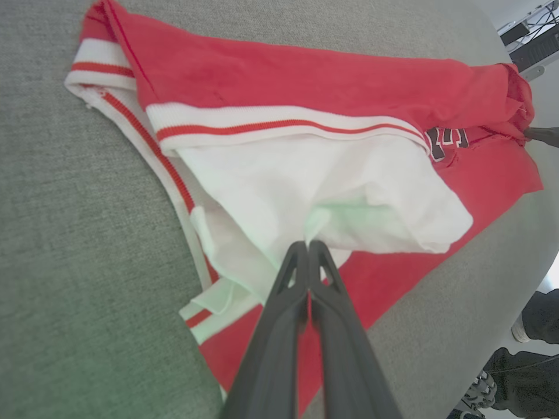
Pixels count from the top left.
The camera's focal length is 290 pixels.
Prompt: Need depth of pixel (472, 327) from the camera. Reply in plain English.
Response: Pixel (472, 327) is at a depth of 224 millimeters.

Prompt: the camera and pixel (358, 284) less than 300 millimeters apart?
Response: Yes

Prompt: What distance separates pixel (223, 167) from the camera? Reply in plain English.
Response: The camera is separated from pixel (223, 167) by 133 millimeters.

